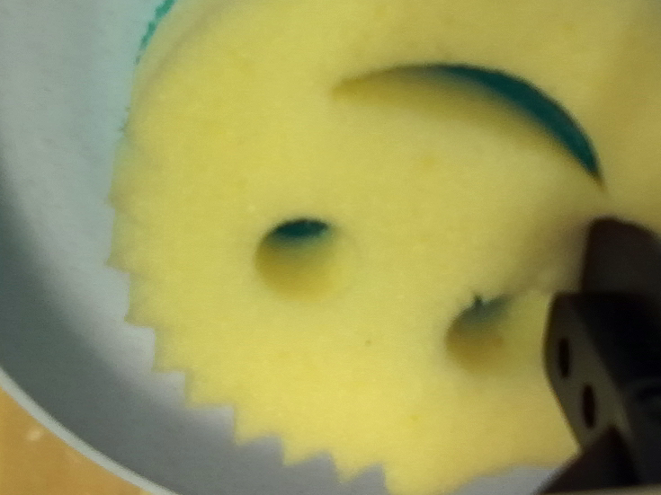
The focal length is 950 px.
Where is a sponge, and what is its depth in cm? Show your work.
Position in the image: (413, 183)
Edges: (164, 16), (574, 281)
Apparent size = √((574 - 164)² + (281 - 16)²) = 488 px
Physical size ≈ 7.6 cm
Distance from the camera = focal length · physical size / apparent size = 950 · 7.6 / 488 = 14.8 cm
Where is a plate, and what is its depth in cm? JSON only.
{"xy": [34, 92], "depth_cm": 16.7}
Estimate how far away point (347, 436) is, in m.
0.172
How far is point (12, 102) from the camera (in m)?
0.167
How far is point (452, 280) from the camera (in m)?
0.153
